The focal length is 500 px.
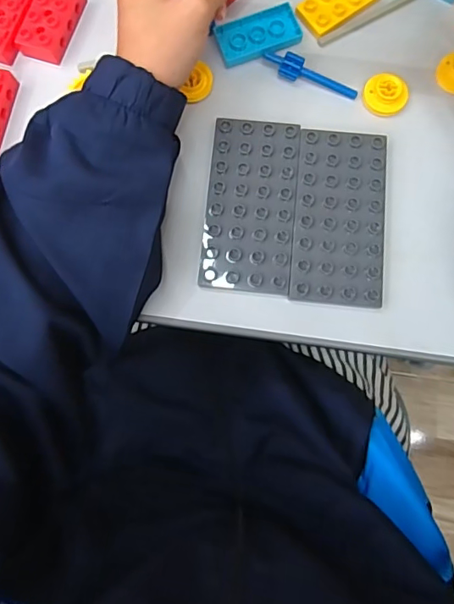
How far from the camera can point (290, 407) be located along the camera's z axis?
47.3cm

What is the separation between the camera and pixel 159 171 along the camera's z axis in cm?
30.3

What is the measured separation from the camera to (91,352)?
13.81 inches

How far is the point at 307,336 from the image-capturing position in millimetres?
360

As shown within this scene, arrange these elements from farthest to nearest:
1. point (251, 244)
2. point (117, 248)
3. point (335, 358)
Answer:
point (335, 358)
point (251, 244)
point (117, 248)

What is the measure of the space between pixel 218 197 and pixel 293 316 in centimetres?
10.0

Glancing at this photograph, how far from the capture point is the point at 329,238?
348 mm

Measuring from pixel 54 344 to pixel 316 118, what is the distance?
24.5cm

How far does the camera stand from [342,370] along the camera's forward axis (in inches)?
20.12

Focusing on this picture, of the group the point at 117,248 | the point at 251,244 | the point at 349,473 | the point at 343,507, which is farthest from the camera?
the point at 349,473

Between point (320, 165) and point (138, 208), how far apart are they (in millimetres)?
138

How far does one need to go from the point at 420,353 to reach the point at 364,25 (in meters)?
0.26

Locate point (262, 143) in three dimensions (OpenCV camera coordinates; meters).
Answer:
(0.026, -0.117, 0.355)

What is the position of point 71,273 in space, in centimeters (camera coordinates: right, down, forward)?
(-9.5, -1.8, 30.5)

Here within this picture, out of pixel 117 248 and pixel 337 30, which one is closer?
pixel 117 248

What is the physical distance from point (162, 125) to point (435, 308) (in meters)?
0.22

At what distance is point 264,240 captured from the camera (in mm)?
351

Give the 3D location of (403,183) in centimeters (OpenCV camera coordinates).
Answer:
(12.9, -8.7, 36.2)

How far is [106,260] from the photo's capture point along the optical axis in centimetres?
30.7

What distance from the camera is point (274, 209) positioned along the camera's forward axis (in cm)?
35.1

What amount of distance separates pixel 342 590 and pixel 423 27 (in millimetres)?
394

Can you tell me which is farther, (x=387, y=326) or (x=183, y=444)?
(x=183, y=444)

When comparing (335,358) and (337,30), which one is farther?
(335,358)
